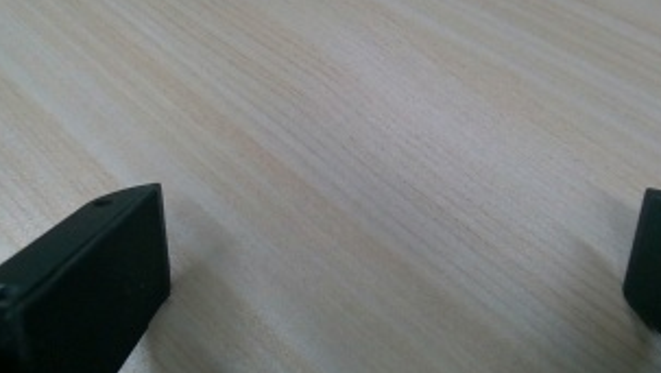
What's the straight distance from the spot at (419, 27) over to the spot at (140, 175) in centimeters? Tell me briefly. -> 8.0 cm
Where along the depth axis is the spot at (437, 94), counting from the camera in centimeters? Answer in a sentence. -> I'd say 11.7 cm.
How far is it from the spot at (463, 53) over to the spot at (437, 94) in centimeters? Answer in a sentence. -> It's about 1.5 cm.
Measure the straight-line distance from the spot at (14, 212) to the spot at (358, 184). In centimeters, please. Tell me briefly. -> Looks like 7.7 cm.
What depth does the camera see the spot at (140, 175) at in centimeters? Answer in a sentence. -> I'd estimate 11.0 cm.
